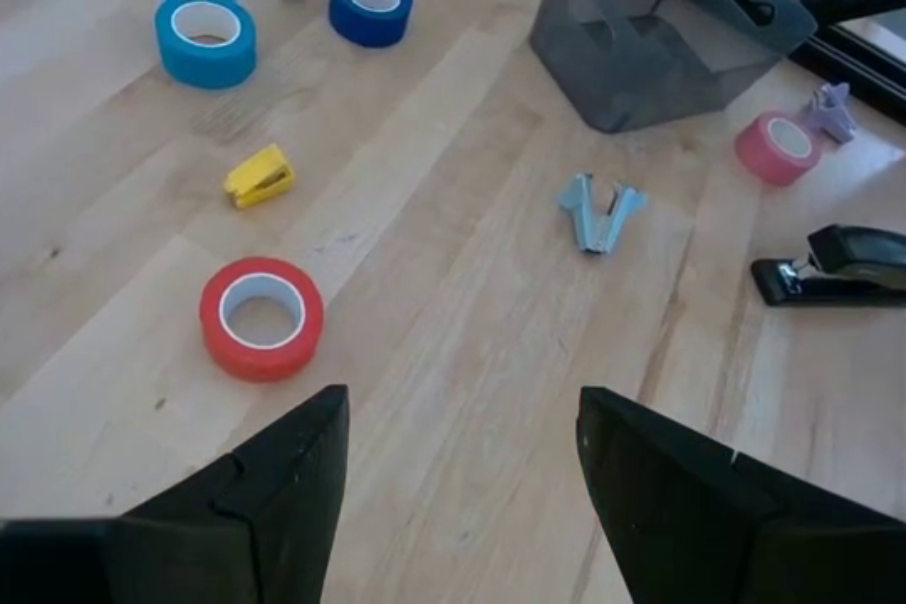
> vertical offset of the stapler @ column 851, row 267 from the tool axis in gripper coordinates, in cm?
down by 4.2 cm
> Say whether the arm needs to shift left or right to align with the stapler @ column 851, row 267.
right
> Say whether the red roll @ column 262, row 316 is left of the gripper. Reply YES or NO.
YES
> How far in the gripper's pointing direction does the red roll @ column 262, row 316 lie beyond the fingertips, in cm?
17.8 cm
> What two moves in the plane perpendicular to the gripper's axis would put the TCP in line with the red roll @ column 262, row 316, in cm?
left by 9.0 cm and down by 4.9 cm
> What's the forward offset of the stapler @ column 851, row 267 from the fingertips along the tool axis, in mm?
253 mm
